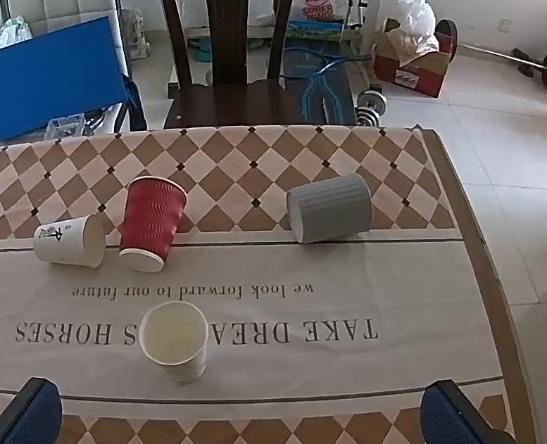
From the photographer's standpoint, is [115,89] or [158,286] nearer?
[158,286]

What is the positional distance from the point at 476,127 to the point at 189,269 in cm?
196.6

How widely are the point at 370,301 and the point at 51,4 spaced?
53.87 inches

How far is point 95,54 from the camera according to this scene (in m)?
1.199

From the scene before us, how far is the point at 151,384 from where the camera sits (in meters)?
0.483

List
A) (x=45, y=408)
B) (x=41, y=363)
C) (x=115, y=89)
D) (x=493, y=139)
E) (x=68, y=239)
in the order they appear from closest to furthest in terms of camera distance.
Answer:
(x=45, y=408) → (x=41, y=363) → (x=68, y=239) → (x=115, y=89) → (x=493, y=139)

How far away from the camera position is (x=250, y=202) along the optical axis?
671mm

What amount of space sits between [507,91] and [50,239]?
2.674 meters

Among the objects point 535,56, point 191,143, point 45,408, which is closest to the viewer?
point 45,408

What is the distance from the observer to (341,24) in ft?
6.650

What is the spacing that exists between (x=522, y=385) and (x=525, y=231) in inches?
53.35

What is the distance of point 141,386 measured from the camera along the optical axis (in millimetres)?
480

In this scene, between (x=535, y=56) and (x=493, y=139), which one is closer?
(x=493, y=139)

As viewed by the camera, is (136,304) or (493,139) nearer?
(136,304)

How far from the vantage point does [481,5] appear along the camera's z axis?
90.84 inches

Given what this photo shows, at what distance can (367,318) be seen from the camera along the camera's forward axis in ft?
1.826

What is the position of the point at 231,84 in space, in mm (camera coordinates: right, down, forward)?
(-140, -481, 1451)

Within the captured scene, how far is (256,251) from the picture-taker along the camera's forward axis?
614mm

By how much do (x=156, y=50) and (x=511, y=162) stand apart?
2.048m

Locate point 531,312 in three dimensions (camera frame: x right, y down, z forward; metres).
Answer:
(0.968, 0.313, 1.382)

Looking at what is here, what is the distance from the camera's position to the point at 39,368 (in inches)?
18.91

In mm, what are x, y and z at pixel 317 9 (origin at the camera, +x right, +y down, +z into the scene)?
(228, -1045, 1944)

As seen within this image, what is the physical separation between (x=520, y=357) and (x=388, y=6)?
6.796 feet
